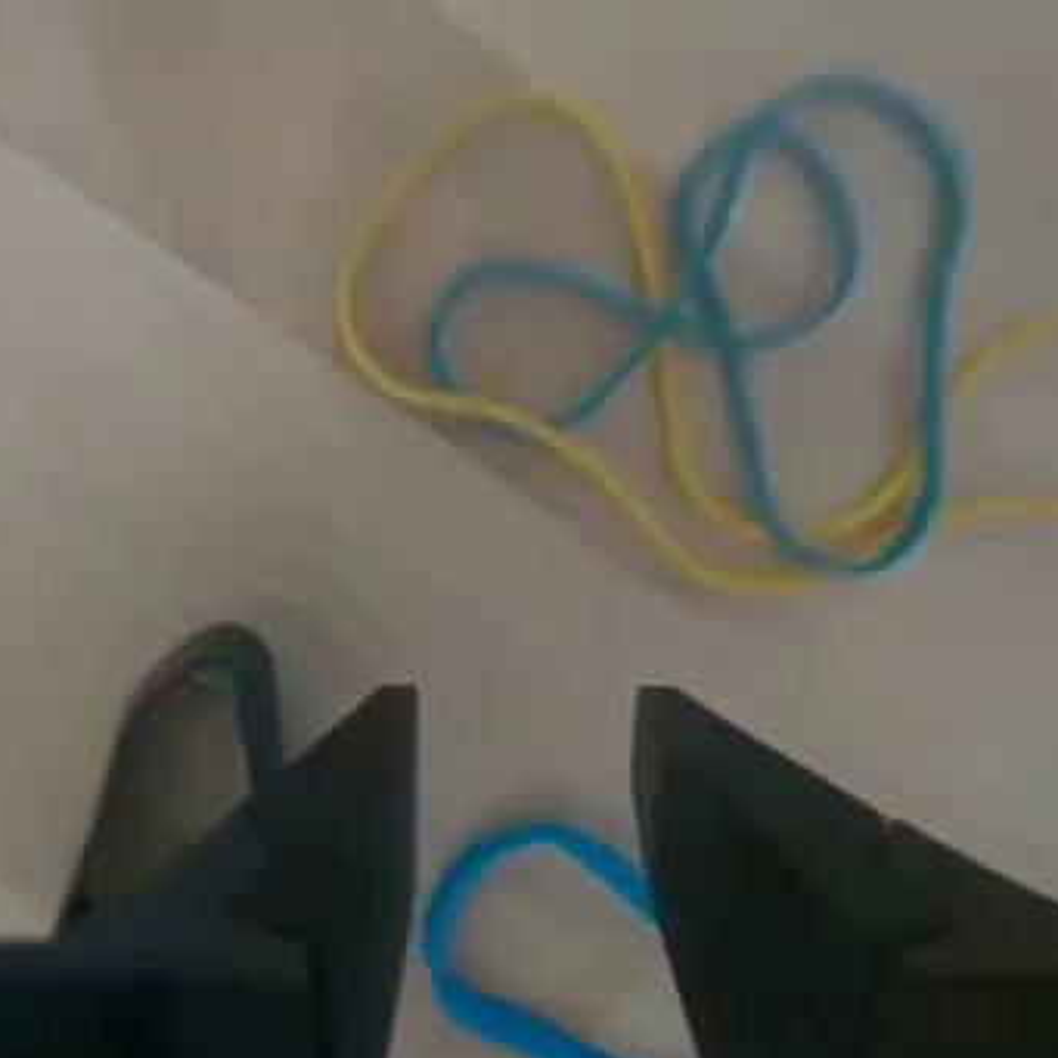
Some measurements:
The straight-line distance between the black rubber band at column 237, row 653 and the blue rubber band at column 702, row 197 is 9.4 cm.
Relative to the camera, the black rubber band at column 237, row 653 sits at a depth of 15.0 cm.
